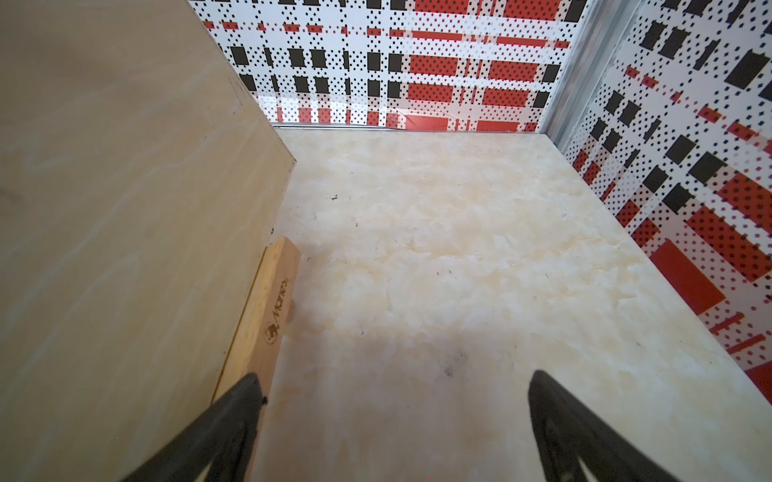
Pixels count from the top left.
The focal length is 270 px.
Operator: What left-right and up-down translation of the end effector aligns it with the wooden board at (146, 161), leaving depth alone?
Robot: To center the wooden board at (146, 161) on the tool axis, the gripper moves 10.4cm left and 6.4cm up.
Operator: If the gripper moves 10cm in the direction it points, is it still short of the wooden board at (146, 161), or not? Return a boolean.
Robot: False
